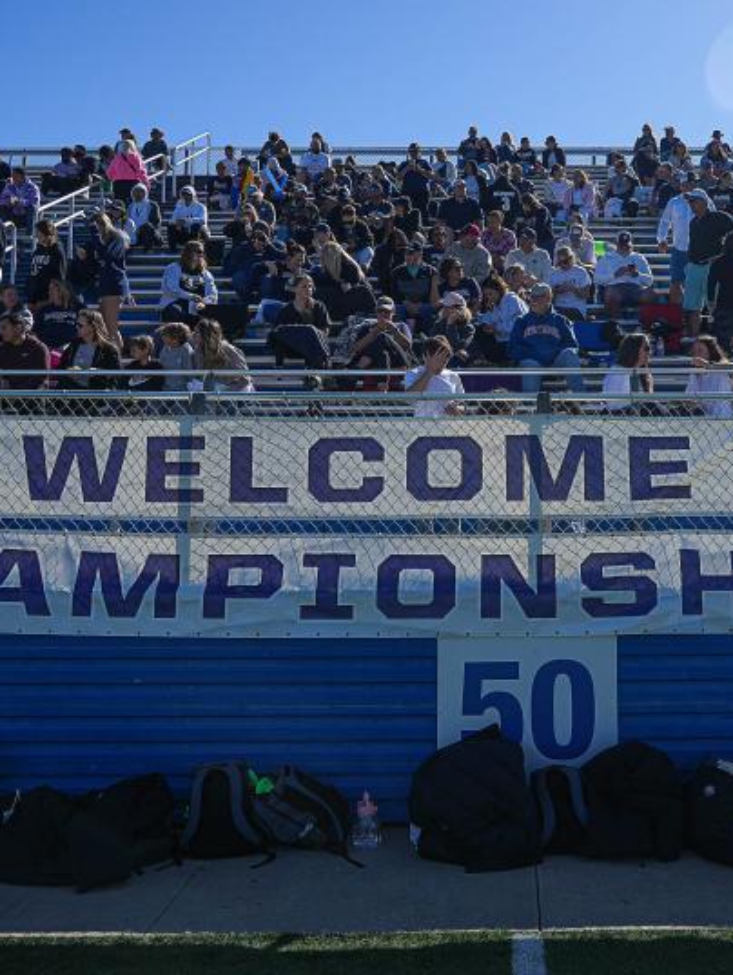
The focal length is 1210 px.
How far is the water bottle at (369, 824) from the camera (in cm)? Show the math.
Opposite edges: (367, 791), (367, 849)
Real size ≈ 30.4 cm
Size in the image = 849 - 791 = 58 px
Depth = focal length * real size / size in the image = 1210 * 30.4 / 58 = 634.2 cm
